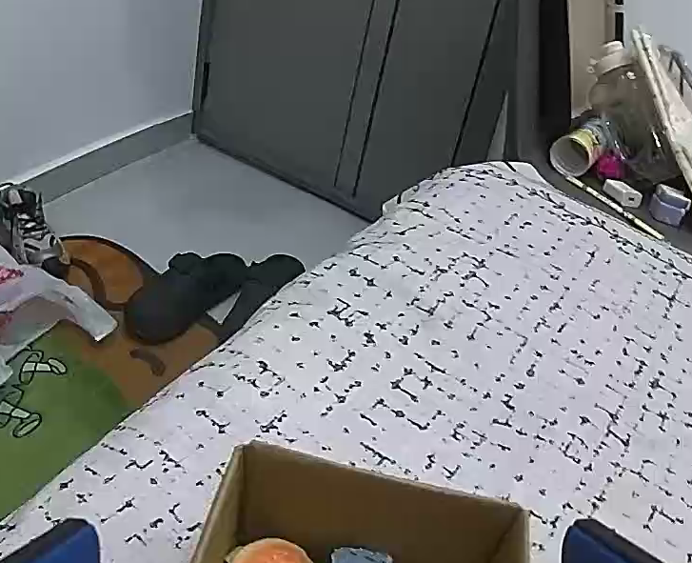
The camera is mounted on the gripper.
**Question:** Please estimate how far the spot at pixel x=208, y=422 lies from the spot at pixel x=354, y=167. Measure in feet.
**Answer:** 3.9

**Question:** In three-dimensional space, how far apart are the spot at pixel x=412, y=117 and the spot at pixel x=195, y=390, in feet?
**Answer:** 3.6

**Question:** How far away does the spot at pixel x=354, y=167 sit from the point where this was shot, in feet?
**Answer:** 5.2

**Question:** I want to know how far the spot at pixel x=678, y=415 is from the camera. Measure in feet.
**Answer:** 1.8

**Question:** Would you say the spot at pixel x=231, y=160 is behind the spot at pixel x=208, y=422, depth-wise, from the camera's view?
**Answer:** yep

**Question:** Guess how far the spot at pixel x=195, y=390 is from the lens. Measure in feet.
**Answer:** 1.6

**Question:** Work out how far the spot at pixel x=333, y=139 is from the spot at pixel x=231, y=160. Measure in feet.
**Answer:** 1.0

**Question:** what depth is the spot at pixel x=333, y=139 at
Measure in feet.
**Answer:** 5.2

